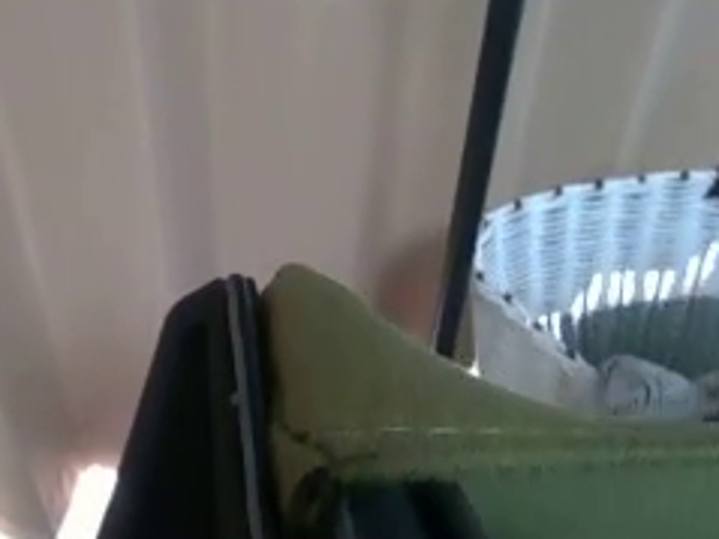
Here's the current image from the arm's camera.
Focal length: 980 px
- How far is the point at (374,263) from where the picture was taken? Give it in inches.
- 42.0 in, roughly.
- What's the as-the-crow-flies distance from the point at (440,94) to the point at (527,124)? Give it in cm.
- I get 12.3 cm.
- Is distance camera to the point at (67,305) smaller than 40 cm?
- no
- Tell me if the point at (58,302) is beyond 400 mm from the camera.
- yes
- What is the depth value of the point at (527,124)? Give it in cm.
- It's about 105.1 cm away.
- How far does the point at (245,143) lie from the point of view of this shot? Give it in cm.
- Somewhere near 88.2 cm.
